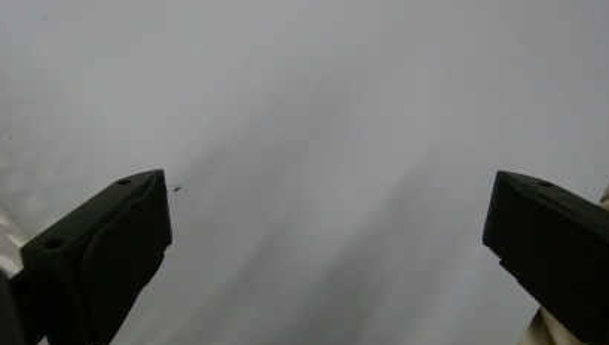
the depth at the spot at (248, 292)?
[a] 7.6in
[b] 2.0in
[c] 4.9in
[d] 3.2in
c
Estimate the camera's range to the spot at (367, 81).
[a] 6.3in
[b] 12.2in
a
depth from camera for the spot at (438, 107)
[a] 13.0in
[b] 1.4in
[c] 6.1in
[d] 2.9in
c
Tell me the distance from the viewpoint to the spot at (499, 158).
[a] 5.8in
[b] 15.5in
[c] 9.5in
a
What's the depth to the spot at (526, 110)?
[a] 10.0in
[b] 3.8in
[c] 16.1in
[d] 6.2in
d
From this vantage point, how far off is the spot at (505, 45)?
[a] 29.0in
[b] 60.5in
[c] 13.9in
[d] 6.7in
d
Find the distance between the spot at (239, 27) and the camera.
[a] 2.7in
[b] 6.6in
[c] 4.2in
b
